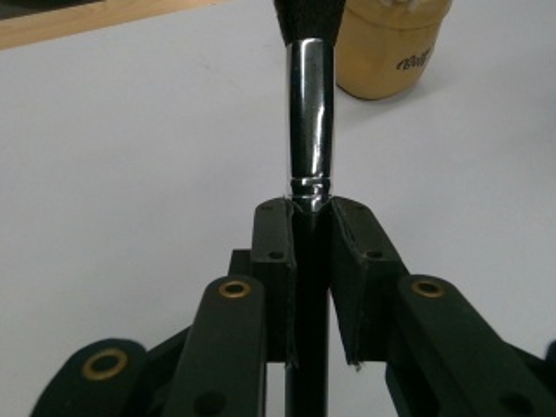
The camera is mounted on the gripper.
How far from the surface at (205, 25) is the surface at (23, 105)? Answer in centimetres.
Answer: 17.7 centimetres
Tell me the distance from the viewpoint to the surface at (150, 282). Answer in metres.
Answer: 0.201 metres
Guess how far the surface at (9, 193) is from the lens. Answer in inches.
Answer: 9.0 inches
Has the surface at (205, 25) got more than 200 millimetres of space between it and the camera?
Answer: yes
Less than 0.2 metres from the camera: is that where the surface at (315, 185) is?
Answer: yes
